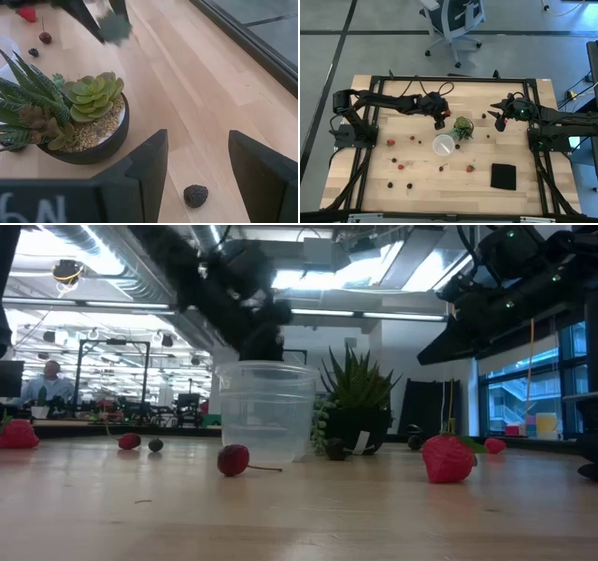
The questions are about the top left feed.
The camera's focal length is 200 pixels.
<question>In the picture from the camera on the wrist, what's the up/down difference between the dark round berry at (196, 195) and the gripper's direction line? A rough figure will do.</question>
<answer>10 centimeters down</answer>
<question>Distance of the dark round berry at (196, 195) from the lens? A rough figure will do.</question>
<answer>~21 centimeters</answer>
